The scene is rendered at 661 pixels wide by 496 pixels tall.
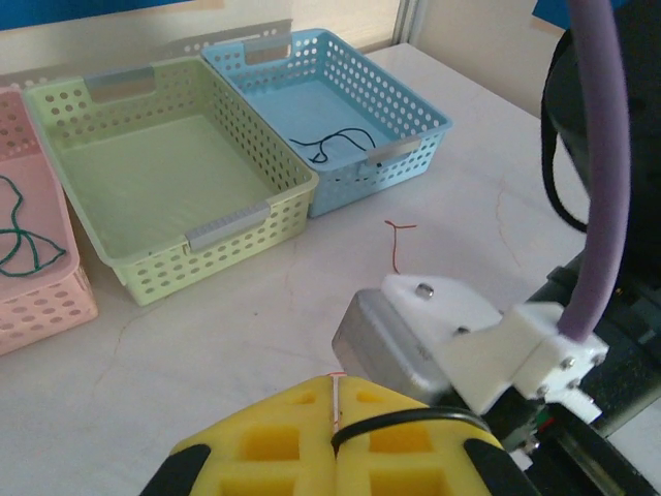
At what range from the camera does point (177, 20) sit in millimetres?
546

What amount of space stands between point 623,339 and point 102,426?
0.348 meters

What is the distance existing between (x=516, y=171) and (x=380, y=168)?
9.53 inches

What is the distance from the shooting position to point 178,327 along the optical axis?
37.5 cm

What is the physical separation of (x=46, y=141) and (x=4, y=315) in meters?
0.182

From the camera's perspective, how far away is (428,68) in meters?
0.763

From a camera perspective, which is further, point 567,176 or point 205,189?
point 567,176

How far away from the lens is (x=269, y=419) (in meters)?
0.073

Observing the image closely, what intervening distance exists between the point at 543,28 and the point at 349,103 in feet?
1.120

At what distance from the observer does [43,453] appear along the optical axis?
299 mm

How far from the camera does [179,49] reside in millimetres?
574

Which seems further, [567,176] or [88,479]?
[567,176]

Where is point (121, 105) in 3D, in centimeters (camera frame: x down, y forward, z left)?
(-17.9, 50.9, 26.5)

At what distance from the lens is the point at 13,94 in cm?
44.3

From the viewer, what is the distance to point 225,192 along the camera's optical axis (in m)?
0.485

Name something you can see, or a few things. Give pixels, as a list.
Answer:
- black cable [408, 419]
- thin orange-red cable [395, 247]

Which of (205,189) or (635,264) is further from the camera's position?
(205,189)

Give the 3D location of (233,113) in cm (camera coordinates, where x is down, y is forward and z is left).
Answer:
(-16.7, 50.5, 12.1)
